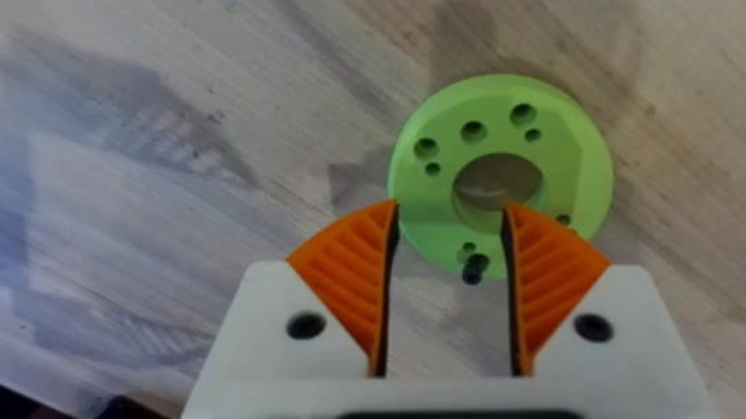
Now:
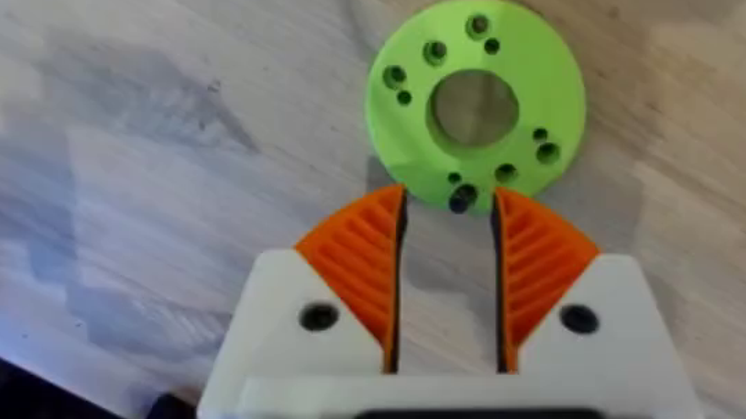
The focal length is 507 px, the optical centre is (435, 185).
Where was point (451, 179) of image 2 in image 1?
[466, 247]
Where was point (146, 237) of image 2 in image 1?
[115, 253]
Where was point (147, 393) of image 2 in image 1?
[99, 395]
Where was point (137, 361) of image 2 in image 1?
[92, 367]
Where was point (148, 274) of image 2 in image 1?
[114, 288]
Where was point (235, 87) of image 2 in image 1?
[240, 121]
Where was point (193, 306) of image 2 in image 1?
[162, 322]
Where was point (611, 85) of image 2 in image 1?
[631, 173]
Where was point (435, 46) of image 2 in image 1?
[474, 126]
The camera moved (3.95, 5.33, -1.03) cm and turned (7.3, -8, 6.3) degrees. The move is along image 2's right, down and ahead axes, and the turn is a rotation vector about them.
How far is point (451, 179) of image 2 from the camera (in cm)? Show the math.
Match in image 1: (466, 247)
Lens distortion: small
With the camera's turn undone = (466, 247) rotated by (-7.3, 8, -6.3) degrees = (550, 308)
Disparity in y = 308 − 179 = 129 px
Pixels from centre = 308 − 185 = 123 px
Depth = (focal length × move down − pixels from centre × move ahead) ÷ disparity = (507 × 5.33 − 123 × (-1.03)) ÷ 129 = (2702.31 − (-126.69)) ÷ 129 = 2829 ÷ 129 = 21.9 cm
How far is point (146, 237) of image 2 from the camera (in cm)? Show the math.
Match in image 1: (115, 253)
Lens distortion: small
With the camera's turn undone = (115, 253) rotated by (-7.3, 8, -6.3) degrees = (211, 343)
Disparity in y = 343 − 237 = 106 px
Pixels from centre = 343 − 185 = 158 px
Depth = (focal length × move down − pixels from centre × move ahead) ÷ disparity = (507 × 5.33 − 158 × (-1.03)) ÷ 106 = (2702.31 − (-162.74)) ÷ 106 = 2865.05 ÷ 106 = 27.0 cm
